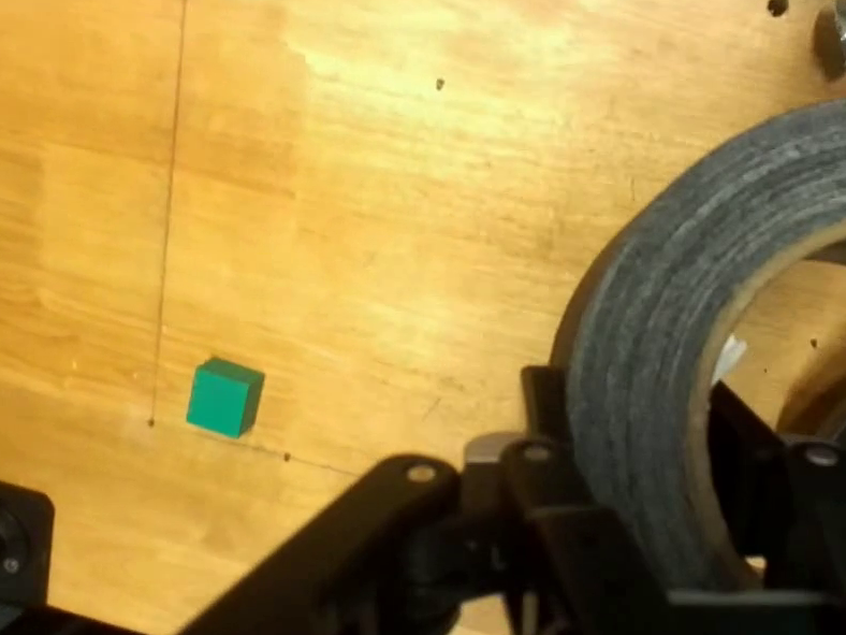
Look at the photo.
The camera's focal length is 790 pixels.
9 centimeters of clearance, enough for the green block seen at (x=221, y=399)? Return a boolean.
true
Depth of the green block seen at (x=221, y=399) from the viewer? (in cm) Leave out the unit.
43.7
